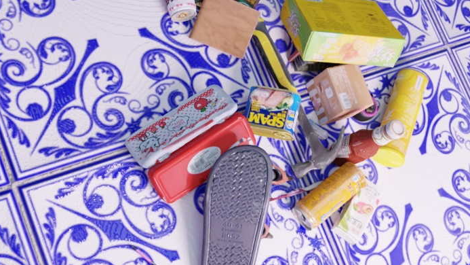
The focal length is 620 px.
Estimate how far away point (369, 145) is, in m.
1.14
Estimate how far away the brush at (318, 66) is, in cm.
128.5
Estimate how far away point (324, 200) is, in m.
1.15
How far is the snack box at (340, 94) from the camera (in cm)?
124.7
